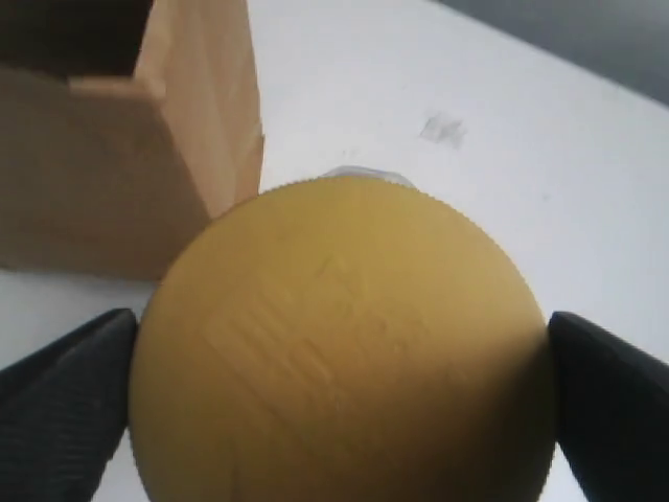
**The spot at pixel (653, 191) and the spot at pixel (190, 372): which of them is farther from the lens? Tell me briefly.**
The spot at pixel (653, 191), by depth.

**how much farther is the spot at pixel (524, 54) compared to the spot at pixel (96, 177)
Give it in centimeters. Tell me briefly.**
28.7 centimeters more distance.

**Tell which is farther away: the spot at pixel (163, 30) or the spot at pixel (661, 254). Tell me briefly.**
It's the spot at pixel (661, 254).

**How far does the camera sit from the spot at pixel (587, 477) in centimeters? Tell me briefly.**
Close to 8.5 centimeters.

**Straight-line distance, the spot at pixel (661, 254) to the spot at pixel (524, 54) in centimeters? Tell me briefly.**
I get 23.4 centimeters.

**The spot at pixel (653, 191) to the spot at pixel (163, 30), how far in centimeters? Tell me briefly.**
Around 47.1 centimeters, point to point.

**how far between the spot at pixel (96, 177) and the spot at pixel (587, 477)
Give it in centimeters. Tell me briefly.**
23.3 centimeters

